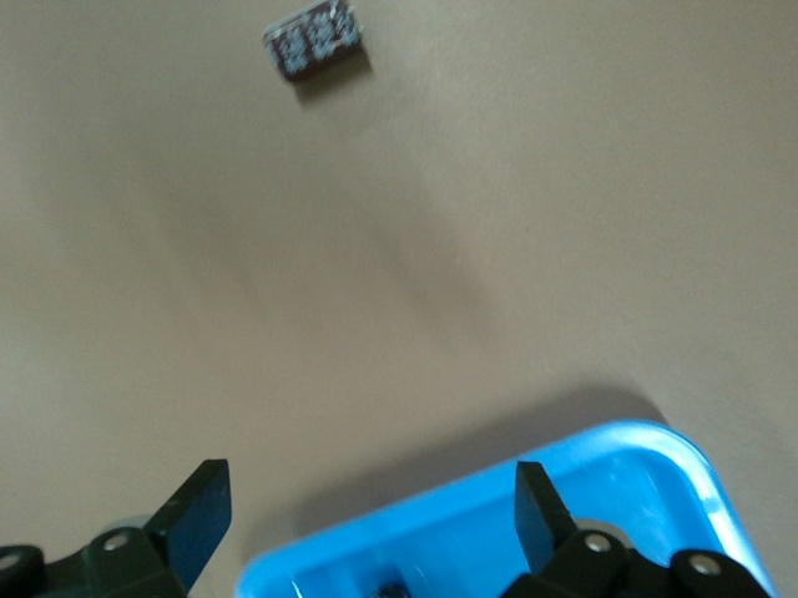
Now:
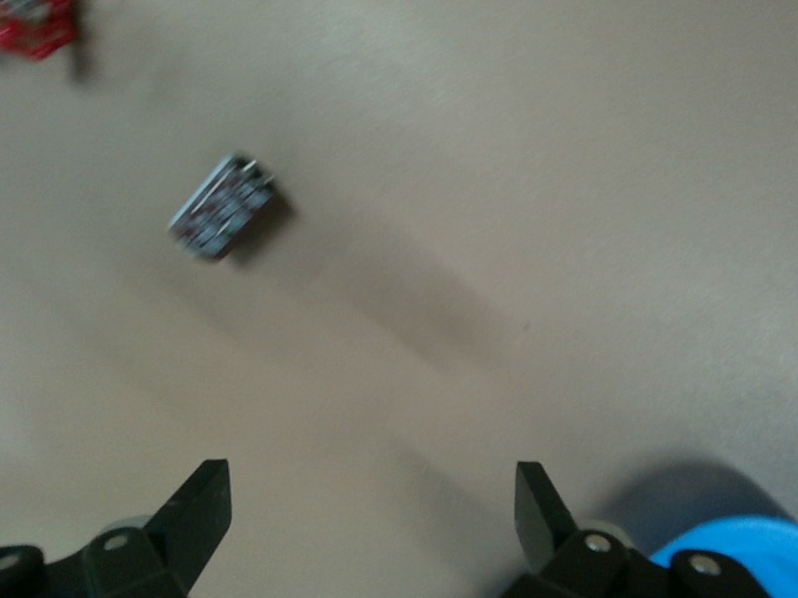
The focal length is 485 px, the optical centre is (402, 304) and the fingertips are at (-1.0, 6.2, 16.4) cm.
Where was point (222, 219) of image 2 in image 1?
[312, 40]
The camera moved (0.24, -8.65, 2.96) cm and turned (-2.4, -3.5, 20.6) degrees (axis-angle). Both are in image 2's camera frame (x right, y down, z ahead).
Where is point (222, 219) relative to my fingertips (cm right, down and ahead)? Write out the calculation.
Match in image 1: (312, 40)
Lens distortion: small
Without the rotation = (312, 40) rotated by (2.4, 3.5, -20.6) degrees = (249, 62)
Parallax in y = 62 − 219 = -157 px
Pixels from centre = 62 − 304 = -242 px
Depth = (focal length × move down − pixels from centre × move ahead) ÷ parallax = (485 × (-8.65) − (-242) × 2.96) ÷ (-157) = (-4195.25 − (-716.32)) ÷ (-157) = -3478.93 ÷ (-157) = 22.2 cm
Right of the camera = (x − centre x) × depth ÷ focal length = (222 − 402) × 22.2 ÷ 485 = -8.2 cm
Down from the camera = (y − centre y) × depth ÷ focal length = (219 − 304) × 22.2 ÷ 485 = -3.9 cm
From the fingertips = (right, down, depth) − fingertips = (-8.2, -3.9, 22.2) − (-1.0, 6.2, 16.4) = (-7.2, -10.1, 5.8) cm
If I closed now, would that point be between the fingertips? no
